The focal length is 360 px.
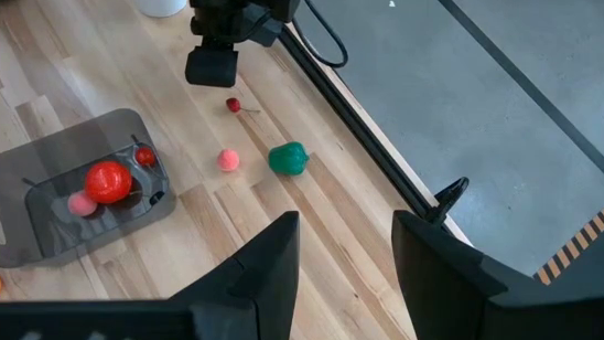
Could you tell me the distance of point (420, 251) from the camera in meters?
0.081

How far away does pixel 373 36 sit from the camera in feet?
5.842

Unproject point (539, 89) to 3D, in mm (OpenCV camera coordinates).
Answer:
(1207, -406, 1745)

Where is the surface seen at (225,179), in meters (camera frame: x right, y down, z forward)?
(-0.112, 0.013, 0.532)

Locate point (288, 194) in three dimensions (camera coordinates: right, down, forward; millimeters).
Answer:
(-19, 36, 531)

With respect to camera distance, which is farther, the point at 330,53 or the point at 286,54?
the point at 330,53

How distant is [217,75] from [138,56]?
0.222 metres

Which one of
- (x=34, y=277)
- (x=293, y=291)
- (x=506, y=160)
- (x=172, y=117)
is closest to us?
(x=293, y=291)

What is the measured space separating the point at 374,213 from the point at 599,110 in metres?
1.878

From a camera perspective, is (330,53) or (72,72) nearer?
(72,72)

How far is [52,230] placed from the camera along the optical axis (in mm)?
484

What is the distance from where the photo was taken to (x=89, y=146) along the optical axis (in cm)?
49.7

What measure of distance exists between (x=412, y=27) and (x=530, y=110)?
722mm

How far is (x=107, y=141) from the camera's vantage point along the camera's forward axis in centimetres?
51.0

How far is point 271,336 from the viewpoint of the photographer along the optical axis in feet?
0.232

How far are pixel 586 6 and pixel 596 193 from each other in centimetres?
121.0

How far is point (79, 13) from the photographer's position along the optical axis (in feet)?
2.019

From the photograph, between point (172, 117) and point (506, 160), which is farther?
point (506, 160)

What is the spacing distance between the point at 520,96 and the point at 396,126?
2.279ft

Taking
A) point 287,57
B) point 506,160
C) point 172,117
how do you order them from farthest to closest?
point 506,160, point 287,57, point 172,117

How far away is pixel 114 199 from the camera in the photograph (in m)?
0.479

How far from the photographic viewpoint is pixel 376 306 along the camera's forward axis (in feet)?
1.589

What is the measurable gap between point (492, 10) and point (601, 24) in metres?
0.665
